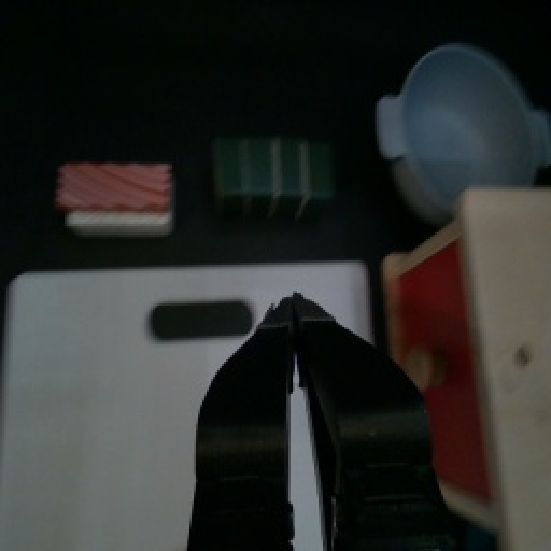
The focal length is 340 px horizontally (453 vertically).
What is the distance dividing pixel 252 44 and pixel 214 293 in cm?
18.2

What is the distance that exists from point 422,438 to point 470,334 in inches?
6.09

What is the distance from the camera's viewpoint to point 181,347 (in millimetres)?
261

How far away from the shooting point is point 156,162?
0.925ft

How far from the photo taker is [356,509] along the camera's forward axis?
0.066m

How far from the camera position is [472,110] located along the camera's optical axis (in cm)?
31.7

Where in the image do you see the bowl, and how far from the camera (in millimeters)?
(461,119), 322 millimeters

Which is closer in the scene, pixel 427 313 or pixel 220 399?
pixel 220 399

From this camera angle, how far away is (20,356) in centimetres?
24.3

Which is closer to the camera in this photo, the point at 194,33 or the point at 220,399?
the point at 220,399

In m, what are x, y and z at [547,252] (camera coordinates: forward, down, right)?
(0.210, -0.011, 0.173)

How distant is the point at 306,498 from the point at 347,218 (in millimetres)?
176

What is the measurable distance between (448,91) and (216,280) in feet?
0.825

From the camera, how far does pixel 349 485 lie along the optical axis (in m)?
0.070

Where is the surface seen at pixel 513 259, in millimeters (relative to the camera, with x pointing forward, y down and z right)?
(205, -8, 148)

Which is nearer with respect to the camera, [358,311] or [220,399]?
[220,399]

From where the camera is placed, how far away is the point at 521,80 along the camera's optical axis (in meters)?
0.355

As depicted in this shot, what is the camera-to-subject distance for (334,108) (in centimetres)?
31.6
